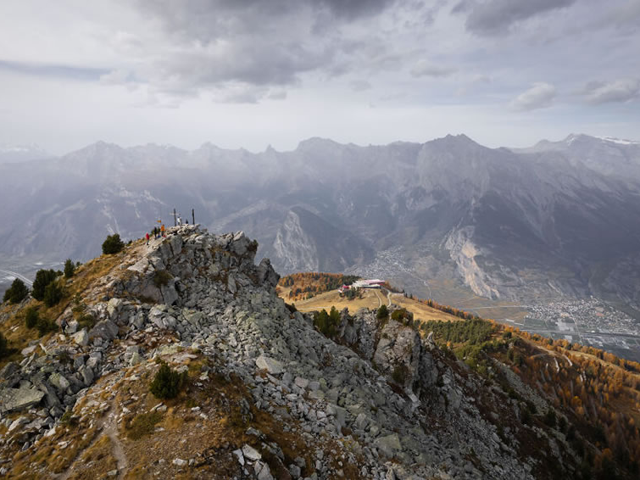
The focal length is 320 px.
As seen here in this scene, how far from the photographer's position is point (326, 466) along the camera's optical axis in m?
23.0

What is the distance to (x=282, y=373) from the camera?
3187 cm

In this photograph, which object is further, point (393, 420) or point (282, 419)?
point (393, 420)

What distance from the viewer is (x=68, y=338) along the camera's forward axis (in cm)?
3046

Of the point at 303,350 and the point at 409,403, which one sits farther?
the point at 409,403

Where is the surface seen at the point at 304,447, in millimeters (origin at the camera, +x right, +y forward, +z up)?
(-1177, 23642, -15412)

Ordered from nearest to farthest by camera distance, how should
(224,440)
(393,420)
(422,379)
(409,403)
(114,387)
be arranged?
(224,440)
(114,387)
(393,420)
(409,403)
(422,379)

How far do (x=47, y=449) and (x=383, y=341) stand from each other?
181 ft

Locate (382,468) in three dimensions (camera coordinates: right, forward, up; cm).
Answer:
(497, 2571, -1834)

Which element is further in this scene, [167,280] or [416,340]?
[416,340]

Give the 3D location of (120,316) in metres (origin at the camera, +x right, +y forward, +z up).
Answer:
(-21.39, 33.61, -8.29)

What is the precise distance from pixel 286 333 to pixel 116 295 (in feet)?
67.4

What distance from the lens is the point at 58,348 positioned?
93.2 feet

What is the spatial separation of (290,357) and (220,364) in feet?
32.3

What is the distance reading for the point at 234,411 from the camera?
74.7 ft

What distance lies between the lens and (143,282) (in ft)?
129

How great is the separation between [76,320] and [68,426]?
1353 cm

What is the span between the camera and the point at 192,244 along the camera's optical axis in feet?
158

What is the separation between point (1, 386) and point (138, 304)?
12811 millimetres

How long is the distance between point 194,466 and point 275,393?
34.6 feet

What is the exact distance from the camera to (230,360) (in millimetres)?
30415

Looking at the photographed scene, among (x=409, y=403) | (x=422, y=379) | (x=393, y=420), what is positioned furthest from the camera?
(x=422, y=379)

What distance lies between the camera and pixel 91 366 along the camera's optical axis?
27494 millimetres
